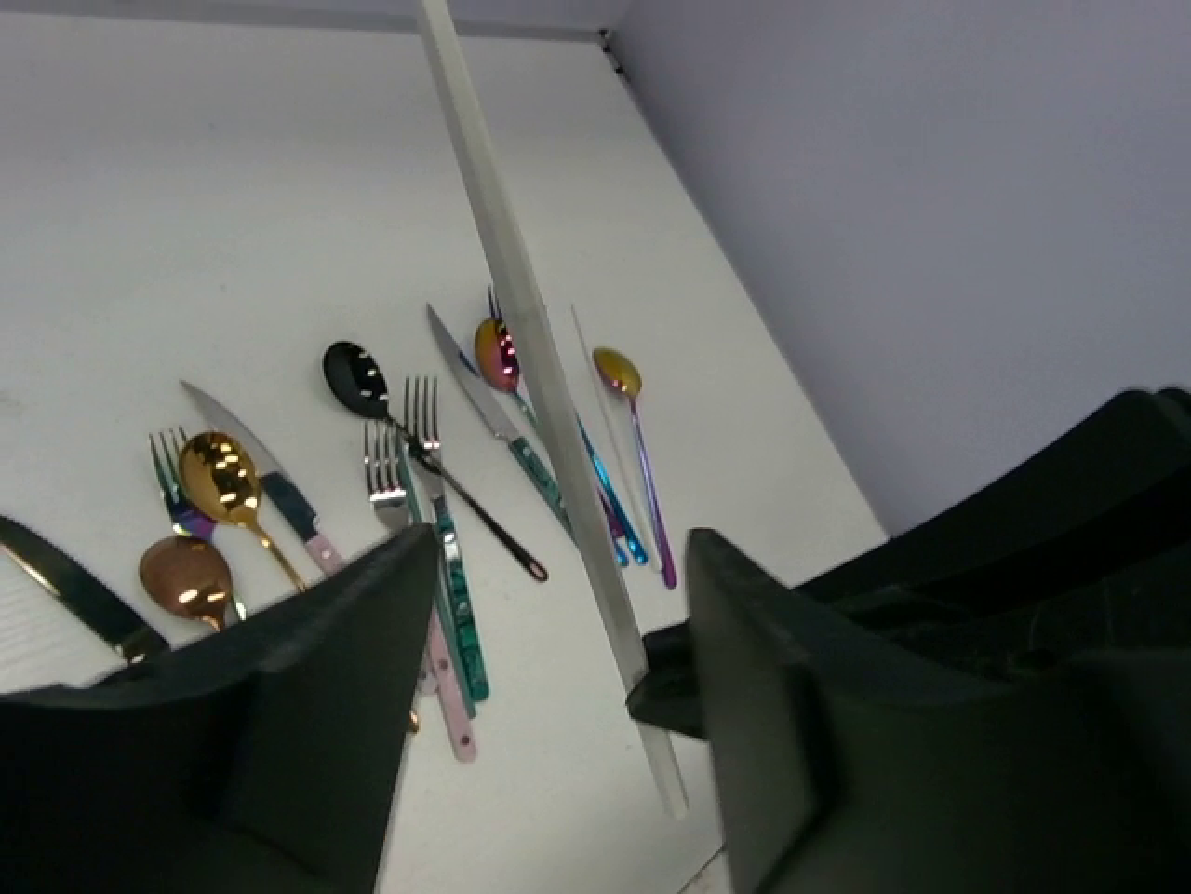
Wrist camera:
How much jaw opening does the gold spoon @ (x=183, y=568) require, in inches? 2
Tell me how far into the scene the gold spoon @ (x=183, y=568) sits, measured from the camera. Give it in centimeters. 38
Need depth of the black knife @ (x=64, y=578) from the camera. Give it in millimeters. 359
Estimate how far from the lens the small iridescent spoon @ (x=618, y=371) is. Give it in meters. 0.59
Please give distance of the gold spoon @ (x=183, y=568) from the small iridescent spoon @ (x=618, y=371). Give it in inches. 13
